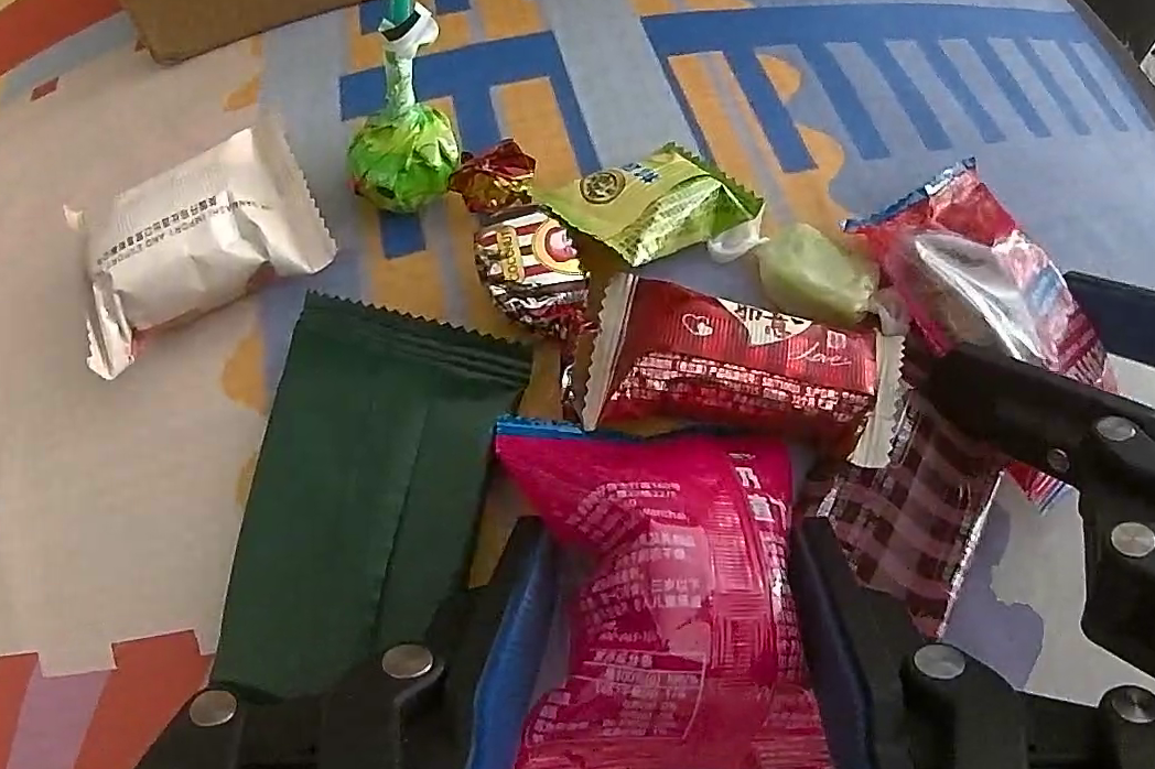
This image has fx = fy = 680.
Prompt: Left or right: which way does the white packet at x=185, y=234 travel to reach the red packet at x=736, y=366 in this shot?
Response: right

Prompt: hey, in this photo is the light green packet at x=659, y=201 on the left or right side of the dark green packet at x=362, y=476?
Response: right

Prompt: in this photo, which way does the checked packet at x=913, y=520 have to slide to end up at the white packet at x=185, y=234: right or left?
Response: left

